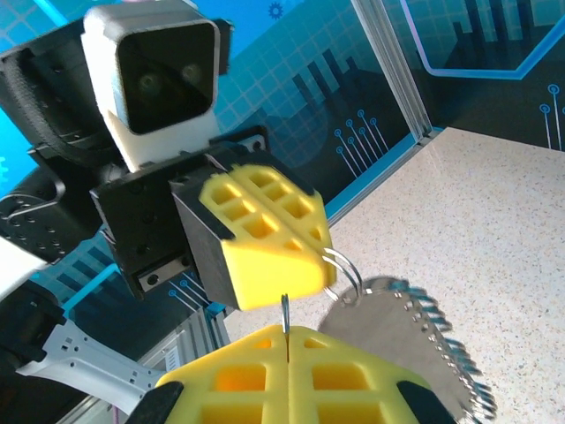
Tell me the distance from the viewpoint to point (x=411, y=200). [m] 0.722m
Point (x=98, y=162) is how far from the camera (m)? 0.214m
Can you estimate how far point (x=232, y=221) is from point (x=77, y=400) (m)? 1.000m
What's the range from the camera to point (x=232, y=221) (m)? 0.135m
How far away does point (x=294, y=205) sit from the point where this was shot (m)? 0.146m
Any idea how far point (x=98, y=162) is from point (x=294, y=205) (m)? 0.141m
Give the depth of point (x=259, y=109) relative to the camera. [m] 0.743m
